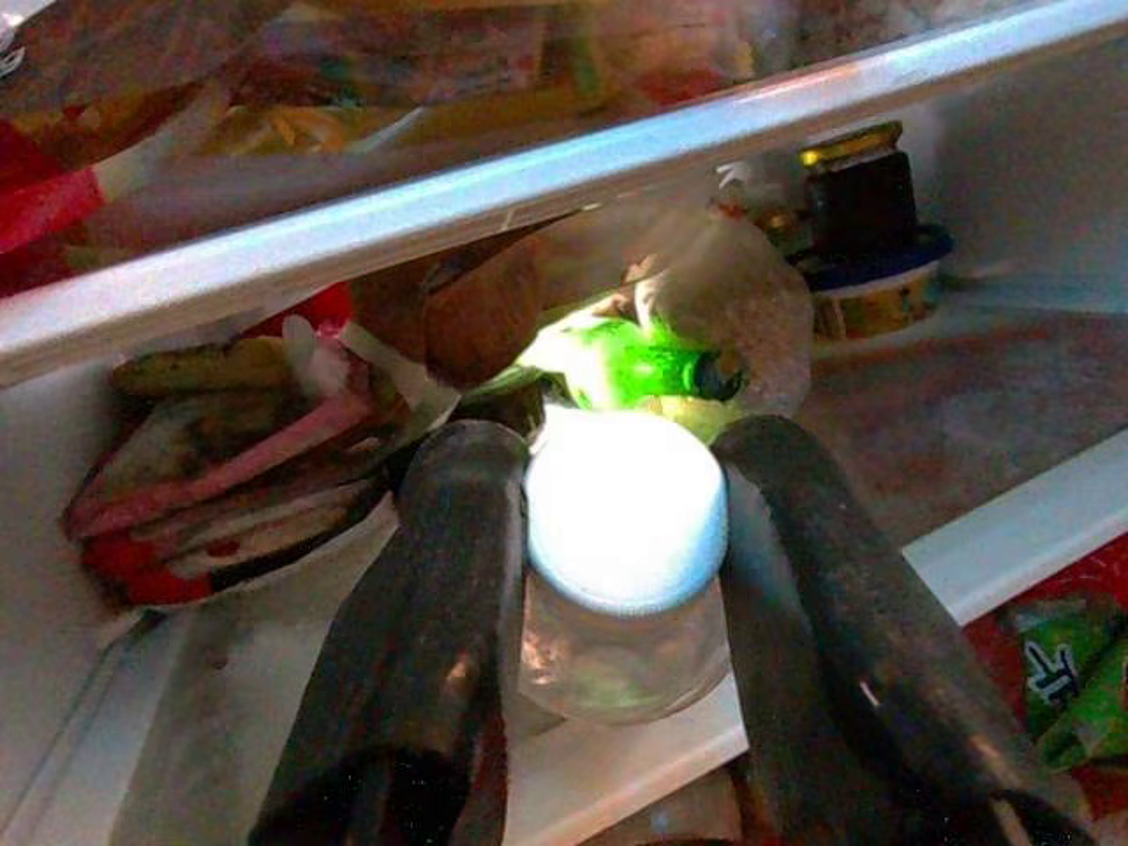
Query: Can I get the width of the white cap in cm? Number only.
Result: 2.3
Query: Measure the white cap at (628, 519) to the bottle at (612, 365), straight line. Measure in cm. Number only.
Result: 36.9
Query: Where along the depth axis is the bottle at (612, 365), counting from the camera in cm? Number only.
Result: 45.1
